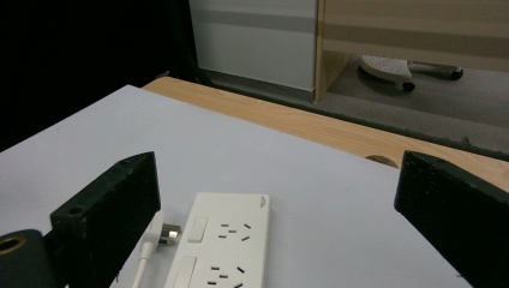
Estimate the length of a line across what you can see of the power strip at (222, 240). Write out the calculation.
Physical span ≈ 8.6 cm
Opposite edges: (180, 239), (267, 242)
Span in the image = √((267 - 180)² + (242 - 239)²) = 87 px
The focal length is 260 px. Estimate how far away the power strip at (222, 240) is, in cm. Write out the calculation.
Distance = focal length · physical span / span in the image = 260 · 8.6 / 87 = 25.7 cm
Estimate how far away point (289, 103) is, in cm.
157.4
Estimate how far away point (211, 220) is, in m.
0.272
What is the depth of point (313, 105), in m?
1.560
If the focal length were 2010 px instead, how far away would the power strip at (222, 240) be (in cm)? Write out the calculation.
Distance = focal length · physical span / span in the image = 2010 · 8.6 / 87 = 198.7 cm
